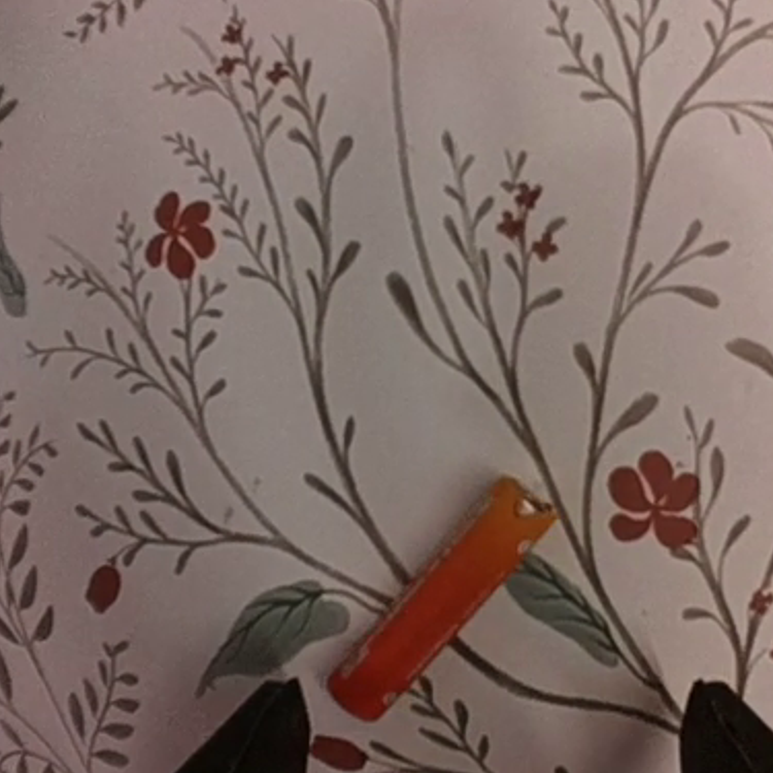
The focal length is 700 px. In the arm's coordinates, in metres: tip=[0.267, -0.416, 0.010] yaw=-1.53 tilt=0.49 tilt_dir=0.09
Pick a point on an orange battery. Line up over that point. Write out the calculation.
Orange battery: at (506, 524)
Going straight down, the gripper lands at: (496, 696)
Error right in the picture ≈ 0.001 m
Error up in the picture ≈ 0.029 m
Picture right, in the arm's axes = (cos(yaw), sin(yaw)) = (cos(-1.53), sin(-1.53)) = (0.041, -0.999)
Picture up, in the arm's axes = (-sin(yaw), cos(yaw)) = (0.999, 0.041)
Move = error right * picture right + error up * picture up = 0.001 * (0.041, -0.999) + 0.029 * (0.999, 0.041) = (0.029, 0.000) m
Target = tip + move = (0.267, -0.416) + (0.029, 0.000) = (0.296, -0.416) m
Distance to move = sqrt(0.029^2 + 0.000^2) = 0.029 m
Lined up before moving (within 0.02 m)? 0.029 >= 0.02, so no
